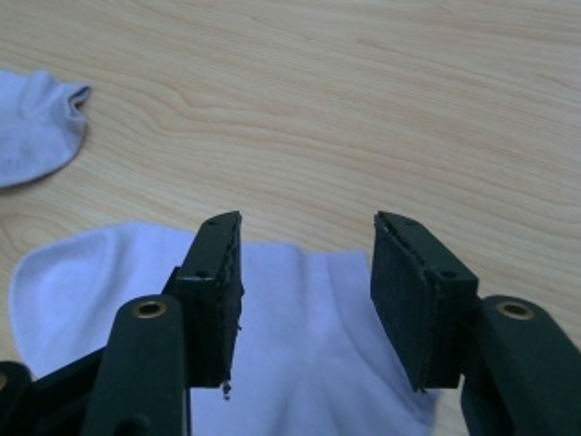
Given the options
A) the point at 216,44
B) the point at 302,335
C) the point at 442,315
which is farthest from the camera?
the point at 216,44

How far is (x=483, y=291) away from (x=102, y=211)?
18.8cm

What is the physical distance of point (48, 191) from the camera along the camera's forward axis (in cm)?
21.8

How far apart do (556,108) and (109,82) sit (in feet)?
0.934

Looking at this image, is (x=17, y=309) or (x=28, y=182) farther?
(x=28, y=182)

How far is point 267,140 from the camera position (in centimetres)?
22.8

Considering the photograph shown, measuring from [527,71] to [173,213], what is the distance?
8.95 inches

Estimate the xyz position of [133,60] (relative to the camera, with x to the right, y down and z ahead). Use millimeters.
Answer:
(-118, -117, 289)

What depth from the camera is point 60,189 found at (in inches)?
8.60

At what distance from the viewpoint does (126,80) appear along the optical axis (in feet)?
0.904

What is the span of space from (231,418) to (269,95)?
0.615 ft

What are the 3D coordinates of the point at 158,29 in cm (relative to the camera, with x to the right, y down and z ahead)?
(-10.6, -15.2, 31.3)

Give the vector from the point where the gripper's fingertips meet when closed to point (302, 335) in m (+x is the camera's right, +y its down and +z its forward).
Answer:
(0.000, 0.040, 0.045)

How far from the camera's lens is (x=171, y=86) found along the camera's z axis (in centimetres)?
26.7

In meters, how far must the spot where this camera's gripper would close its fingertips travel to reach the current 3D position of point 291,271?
0.064

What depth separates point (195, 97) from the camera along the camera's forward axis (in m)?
0.258

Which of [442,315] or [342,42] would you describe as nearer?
[442,315]

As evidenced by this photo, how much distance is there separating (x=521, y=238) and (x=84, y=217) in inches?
8.44

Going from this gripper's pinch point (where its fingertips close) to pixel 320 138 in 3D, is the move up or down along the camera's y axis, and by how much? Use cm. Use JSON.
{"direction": "up", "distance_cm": 5.1}

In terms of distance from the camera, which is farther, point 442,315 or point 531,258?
point 531,258

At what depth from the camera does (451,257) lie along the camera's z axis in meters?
0.079

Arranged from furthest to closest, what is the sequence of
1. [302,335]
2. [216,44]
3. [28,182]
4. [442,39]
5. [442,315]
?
[216,44] → [442,39] → [28,182] → [302,335] → [442,315]

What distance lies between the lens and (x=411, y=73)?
0.831ft

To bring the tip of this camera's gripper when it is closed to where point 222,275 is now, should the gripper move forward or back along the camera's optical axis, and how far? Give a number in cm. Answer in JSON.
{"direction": "back", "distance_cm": 3.5}

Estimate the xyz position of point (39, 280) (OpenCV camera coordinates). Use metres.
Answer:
(-0.117, 0.029, 0.178)

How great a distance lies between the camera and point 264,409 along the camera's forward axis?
0.466 ft

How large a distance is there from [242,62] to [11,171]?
0.162m
